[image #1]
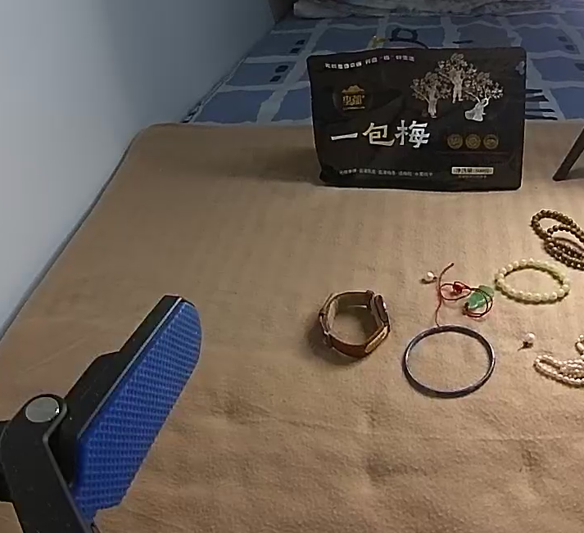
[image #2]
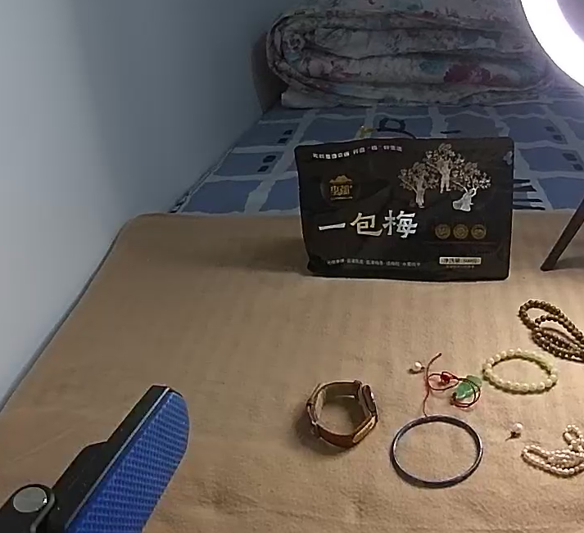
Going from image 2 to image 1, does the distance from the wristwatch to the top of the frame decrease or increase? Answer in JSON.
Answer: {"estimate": "decrease"}
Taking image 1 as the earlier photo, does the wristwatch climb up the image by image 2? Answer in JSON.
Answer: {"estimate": "no"}
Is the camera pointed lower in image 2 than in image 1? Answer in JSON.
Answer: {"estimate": "no"}
